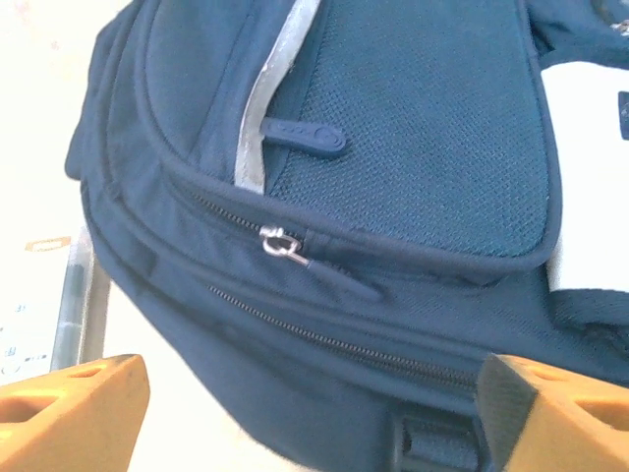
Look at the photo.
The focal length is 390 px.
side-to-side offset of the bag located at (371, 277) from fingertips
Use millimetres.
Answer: My estimate is 20 mm right.
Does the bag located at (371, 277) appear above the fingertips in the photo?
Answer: Yes.
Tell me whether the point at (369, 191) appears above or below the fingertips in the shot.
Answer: The point at (369, 191) appears above the fingertips in the shot.
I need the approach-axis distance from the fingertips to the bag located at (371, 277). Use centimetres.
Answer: Estimated 5.0 cm.
